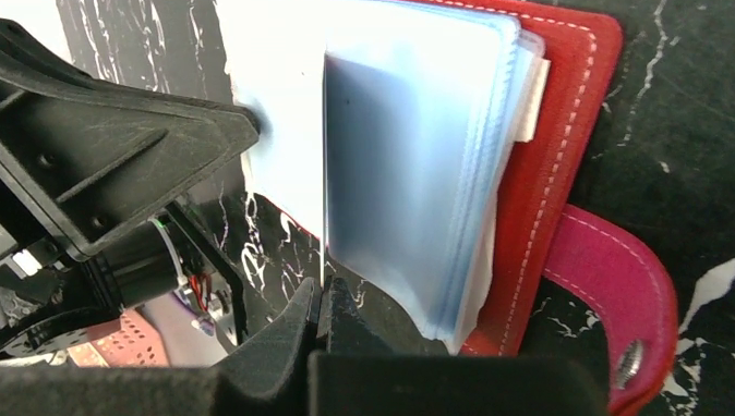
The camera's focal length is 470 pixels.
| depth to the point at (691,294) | 0.099 m. |
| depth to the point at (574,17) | 0.099 m. |
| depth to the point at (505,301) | 0.131 m. |
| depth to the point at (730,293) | 0.094 m. |
